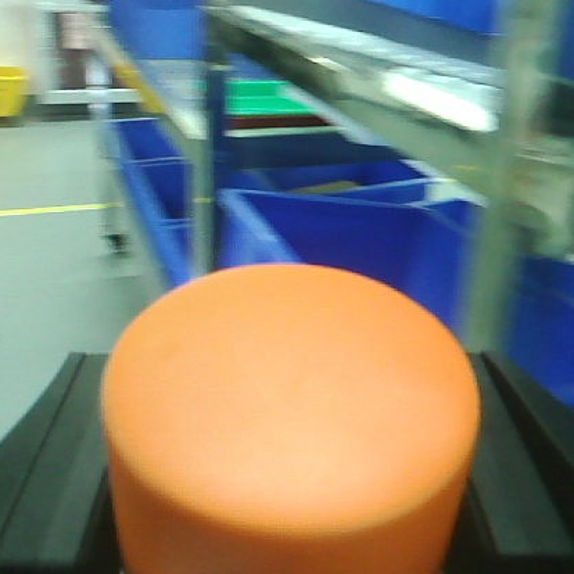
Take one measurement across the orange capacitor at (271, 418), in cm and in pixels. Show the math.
Physical size ≈ 4.6 cm
Edge pixels: (103, 418), (480, 418)
Size in the image = 480 - 103 = 377 px
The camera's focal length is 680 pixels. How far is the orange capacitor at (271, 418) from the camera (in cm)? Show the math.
Distance = focal length · physical size / size in the image = 680 · 4.6 / 377 = 8.3 cm
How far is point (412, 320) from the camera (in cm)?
9.7
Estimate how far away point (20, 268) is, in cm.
245.1
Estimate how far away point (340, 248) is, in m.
1.02
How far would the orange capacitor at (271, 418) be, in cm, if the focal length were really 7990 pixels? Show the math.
Distance = focal length · physical size / size in the image = 7990 · 4.6 / 377 = 97.5 cm
